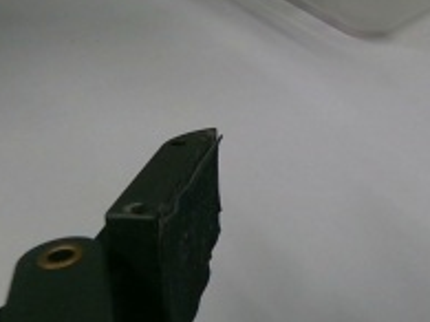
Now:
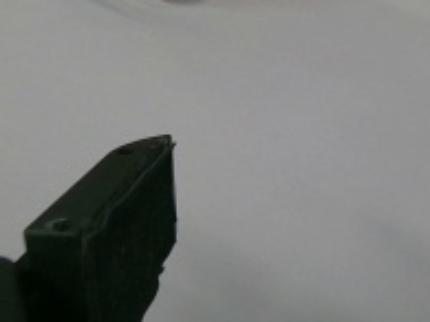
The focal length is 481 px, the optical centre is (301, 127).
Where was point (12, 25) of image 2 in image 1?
[201, 51]
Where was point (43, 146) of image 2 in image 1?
[258, 215]
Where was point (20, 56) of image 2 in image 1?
[216, 92]
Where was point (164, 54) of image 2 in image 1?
[363, 105]
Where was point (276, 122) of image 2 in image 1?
out of view
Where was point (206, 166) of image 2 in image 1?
out of view
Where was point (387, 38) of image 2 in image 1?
out of view
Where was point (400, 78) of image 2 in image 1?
out of view
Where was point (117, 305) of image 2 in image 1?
on the gripper
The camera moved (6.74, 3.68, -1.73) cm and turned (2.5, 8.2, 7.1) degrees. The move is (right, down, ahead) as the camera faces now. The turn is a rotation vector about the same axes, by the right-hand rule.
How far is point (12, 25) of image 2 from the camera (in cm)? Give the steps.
Match in image 1: (201, 51)
Lens distortion: small
With the camera's turn undone = (201, 51) rotated by (-2.5, -8.2, -7.1) degrees = (120, 87)
Disparity in x = 120 - 12 = 108 px
Pixels from centre = 120 - 301 = -181 px
Depth = (focal length * move right - pixels from centre * move ahead) / disparity = (481 * 6.74 - (-181) * (-1.73)) / 108 = (3241.94 - 313.13) / 108 = 2928.81 / 108 = 27.1 cm
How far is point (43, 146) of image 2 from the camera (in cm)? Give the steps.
Match in image 1: (258, 215)
Lens distortion: small
With the camera's turn undone = (258, 215) rotated by (-2.5, -8.2, -7.1) degrees = (200, 248)
Disparity in x = 200 - 43 = 157 px
Pixels from centre = 200 - 301 = -101 px
Depth = (focal length * move right - pixels from centre * move ahead) / disparity = (481 * 6.74 - (-101) * (-1.73)) / 157 = (3241.94 - 174.73) / 157 = 3067.21 / 157 = 19.5 cm
